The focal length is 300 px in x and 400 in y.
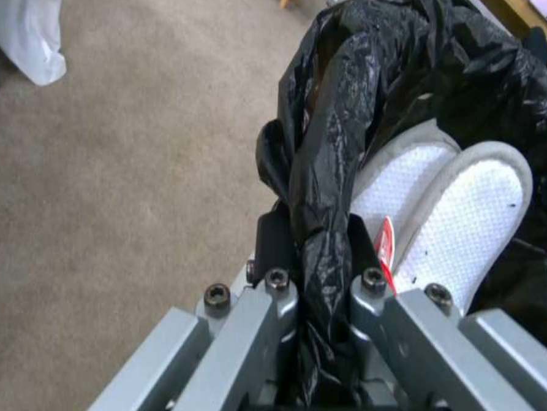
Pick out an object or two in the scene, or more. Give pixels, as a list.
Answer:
- liner (318, 191)

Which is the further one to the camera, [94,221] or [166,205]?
[166,205]

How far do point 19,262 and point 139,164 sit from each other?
27.1 cm

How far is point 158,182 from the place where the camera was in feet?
2.280

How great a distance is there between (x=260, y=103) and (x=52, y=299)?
772 millimetres

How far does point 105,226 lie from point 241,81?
2.142 ft

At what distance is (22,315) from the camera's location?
0.456 metres

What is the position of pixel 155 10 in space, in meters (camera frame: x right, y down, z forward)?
(-0.401, -0.496, 1.022)

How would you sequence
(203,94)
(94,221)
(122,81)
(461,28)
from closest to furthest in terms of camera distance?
(461,28) < (94,221) < (122,81) < (203,94)

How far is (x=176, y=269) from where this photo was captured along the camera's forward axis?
61.4 cm

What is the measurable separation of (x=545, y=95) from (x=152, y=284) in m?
0.586

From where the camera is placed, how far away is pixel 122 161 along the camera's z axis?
672 mm

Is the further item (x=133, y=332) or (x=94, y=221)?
(x=94, y=221)

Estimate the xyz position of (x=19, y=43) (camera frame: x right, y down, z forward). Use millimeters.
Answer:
(-517, -247, 615)

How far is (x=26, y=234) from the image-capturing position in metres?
0.512

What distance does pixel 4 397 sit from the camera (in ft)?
1.330

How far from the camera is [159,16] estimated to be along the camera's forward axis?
1018mm

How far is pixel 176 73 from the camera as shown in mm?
916
